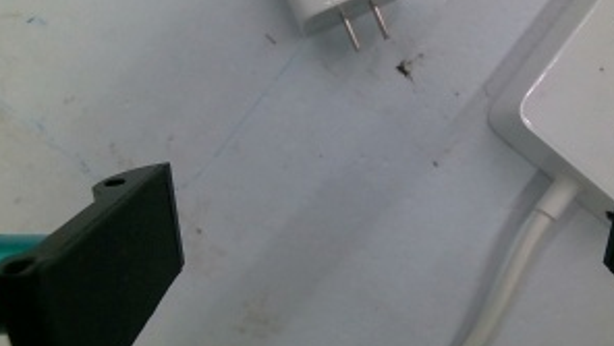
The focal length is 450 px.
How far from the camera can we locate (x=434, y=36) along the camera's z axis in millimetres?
189

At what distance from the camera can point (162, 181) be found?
9.5 centimetres

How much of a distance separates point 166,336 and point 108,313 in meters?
0.13

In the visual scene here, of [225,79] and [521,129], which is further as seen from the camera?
[225,79]

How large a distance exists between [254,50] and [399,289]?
0.390 feet

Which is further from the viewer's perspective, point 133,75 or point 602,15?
point 133,75

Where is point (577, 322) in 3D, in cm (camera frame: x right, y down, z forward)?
(12.2, 6.8, 19.1)

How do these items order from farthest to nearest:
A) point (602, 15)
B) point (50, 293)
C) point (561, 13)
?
point (561, 13) → point (602, 15) → point (50, 293)

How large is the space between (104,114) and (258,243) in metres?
0.08

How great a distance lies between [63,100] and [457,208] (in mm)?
171

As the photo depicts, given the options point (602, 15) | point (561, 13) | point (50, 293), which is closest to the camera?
point (50, 293)

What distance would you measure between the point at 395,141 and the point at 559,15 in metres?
0.09

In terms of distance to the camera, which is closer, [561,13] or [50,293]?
[50,293]

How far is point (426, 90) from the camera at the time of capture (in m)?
0.19

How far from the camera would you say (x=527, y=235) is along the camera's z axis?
0.18 meters

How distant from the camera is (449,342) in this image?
192 millimetres

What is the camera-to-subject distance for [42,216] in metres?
0.20

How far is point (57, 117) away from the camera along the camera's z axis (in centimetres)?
19.4

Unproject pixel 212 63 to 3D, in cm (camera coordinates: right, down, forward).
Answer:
(-3.9, -4.6, 19.2)

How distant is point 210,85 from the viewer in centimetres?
19.2

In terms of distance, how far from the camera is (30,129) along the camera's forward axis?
0.639 ft

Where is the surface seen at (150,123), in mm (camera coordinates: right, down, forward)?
(-64, -21, 193)

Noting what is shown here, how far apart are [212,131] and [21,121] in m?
0.08
